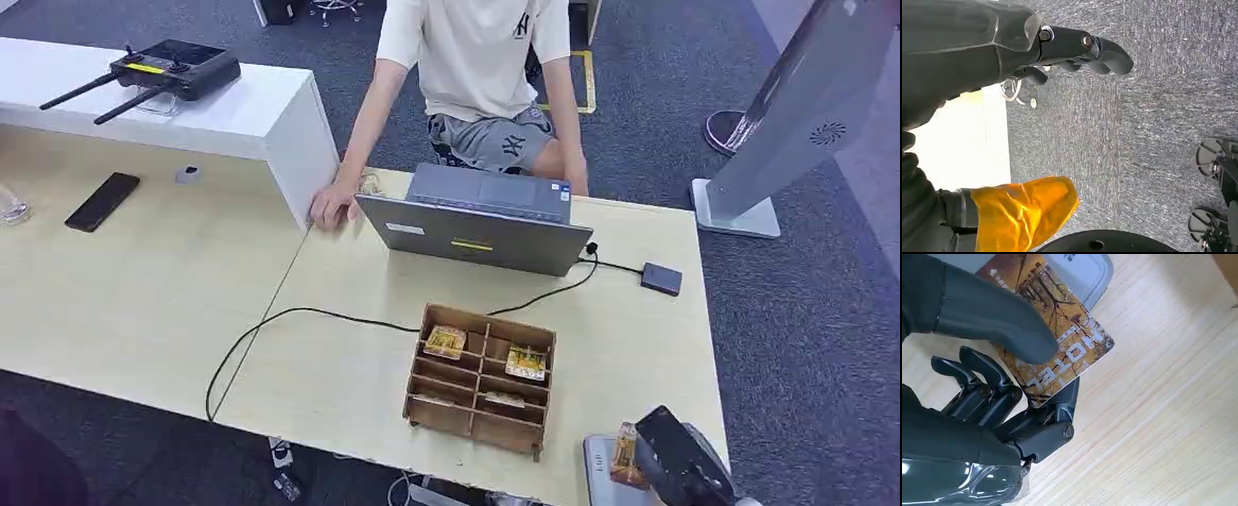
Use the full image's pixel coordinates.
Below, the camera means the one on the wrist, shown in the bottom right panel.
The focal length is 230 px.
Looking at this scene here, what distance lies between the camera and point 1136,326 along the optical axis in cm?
20.7

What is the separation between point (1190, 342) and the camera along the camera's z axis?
0.22m

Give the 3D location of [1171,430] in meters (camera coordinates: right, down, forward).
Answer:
(0.109, 0.054, 0.253)

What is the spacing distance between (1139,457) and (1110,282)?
186 millimetres

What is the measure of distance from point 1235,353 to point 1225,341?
0.02 m

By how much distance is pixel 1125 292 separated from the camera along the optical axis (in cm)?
19.5

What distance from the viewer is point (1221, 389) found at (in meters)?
0.25

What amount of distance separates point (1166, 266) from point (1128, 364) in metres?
0.09

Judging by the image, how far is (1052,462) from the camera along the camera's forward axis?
0.24 metres

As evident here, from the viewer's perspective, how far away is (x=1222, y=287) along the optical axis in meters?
0.21

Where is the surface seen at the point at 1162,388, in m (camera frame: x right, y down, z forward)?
(0.093, 0.009, 0.235)

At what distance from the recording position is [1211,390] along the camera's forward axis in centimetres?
24.7

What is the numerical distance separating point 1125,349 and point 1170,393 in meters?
0.07

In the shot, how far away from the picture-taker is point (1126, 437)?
0.807ft

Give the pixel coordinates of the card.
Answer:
[1061, 356]
